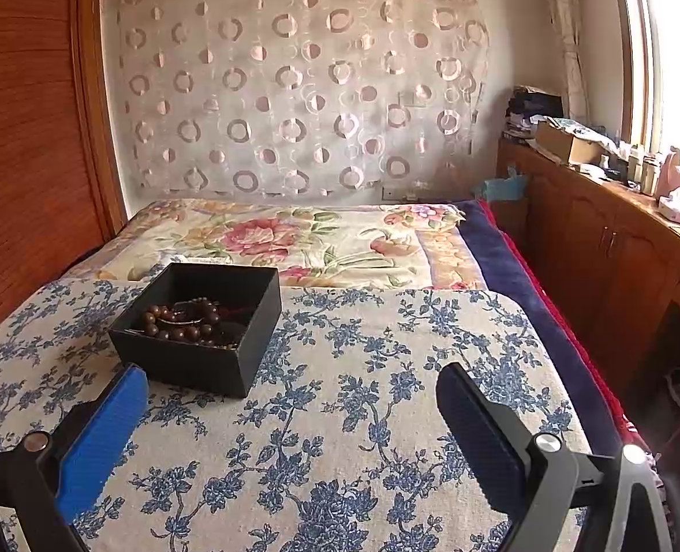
Estimate how far from the lens the spot at <208, 11> is.
a. 2.73 m b. 0.88 m c. 4.80 m d. 1.55 m

d

Can you tell me whether the black open box at pixel <201, 326> or the spot at <119, 304> is closer to the camera?
a. the spot at <119, 304> b. the black open box at pixel <201, 326>

b

Note to self: check how much farther the spot at <149, 145> is from the camera than the blue-flowered cloth at pixel <351, 427>.
a. 1.69 m b. 2.82 m

a

I need to know which is nearer the camera, the spot at <525, 33> or the spot at <233, 466>.
a. the spot at <233, 466> b. the spot at <525, 33>

a

Camera-to-spot at <387, 353> range?
a. 0.33 m b. 0.08 m c. 0.17 m d. 0.04 m

a

Estimate depth: the spot at <593, 303>.
a. 2.10 m b. 6.49 m c. 3.69 m d. 1.20 m

d

